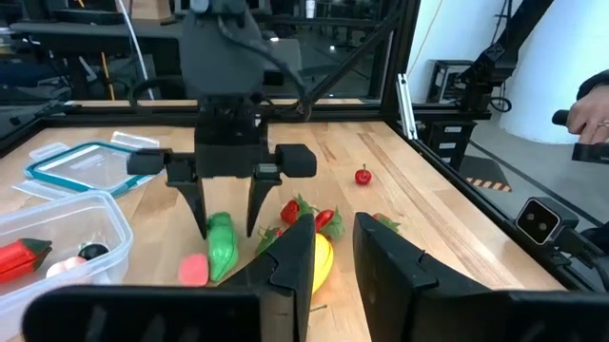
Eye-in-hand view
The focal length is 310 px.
If the tupperware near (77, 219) were pushed directly away from the centre of the photo, which way would it move in the image, right or left? left
Left or right: which direction should I push the red pepper near (24, 255) to close its gap with the photo's centre line? right
